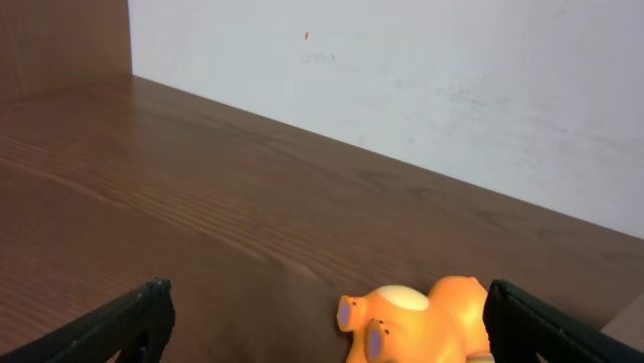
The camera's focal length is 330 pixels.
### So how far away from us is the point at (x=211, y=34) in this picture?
23.6 inches

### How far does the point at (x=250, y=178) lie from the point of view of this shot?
17.7 inches

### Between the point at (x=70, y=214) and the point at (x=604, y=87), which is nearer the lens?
The point at (x=70, y=214)

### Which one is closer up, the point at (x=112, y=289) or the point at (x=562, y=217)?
The point at (x=112, y=289)

